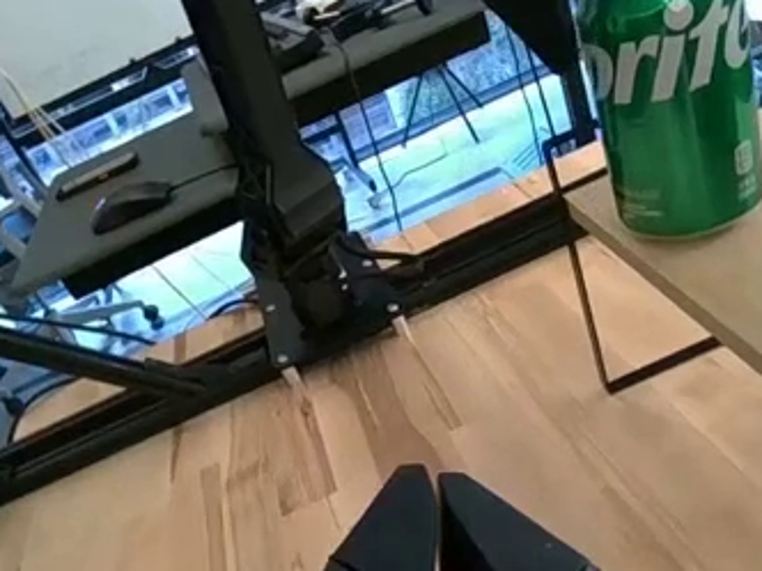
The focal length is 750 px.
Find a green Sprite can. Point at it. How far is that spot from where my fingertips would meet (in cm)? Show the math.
Where the fingertips would meet: at (451, 496), depth ≈ 10.9 cm
Green Sprite can: at (664, 14), depth ≈ 28.6 cm
Forward = object depth - fingertip depth = 28.6 - 10.9 = 17.7 cm
Right of the fingertips ≈ 10.0 cm
Down from the fingertips ≈ -15.6 cm
Distance = √(forward² + right² + down²) = √(17.7² + 10.0² + (-15.6)²) = 25.6 cm
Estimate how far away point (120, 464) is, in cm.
66.1
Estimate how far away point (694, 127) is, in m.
0.311
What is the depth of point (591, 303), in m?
0.596
